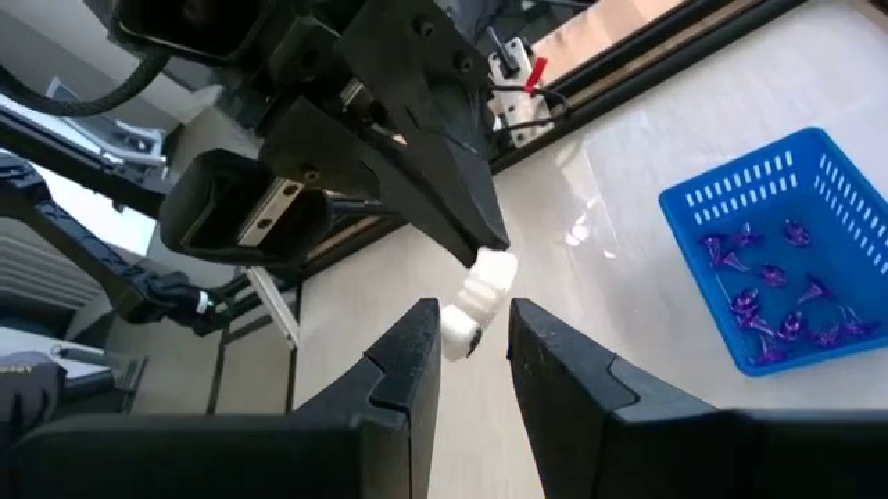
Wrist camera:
### To line the hand up with the small white knobbly trinket at 471,308, how far left or right, and how far up or down?
Left 0.003 m / up 0.002 m.

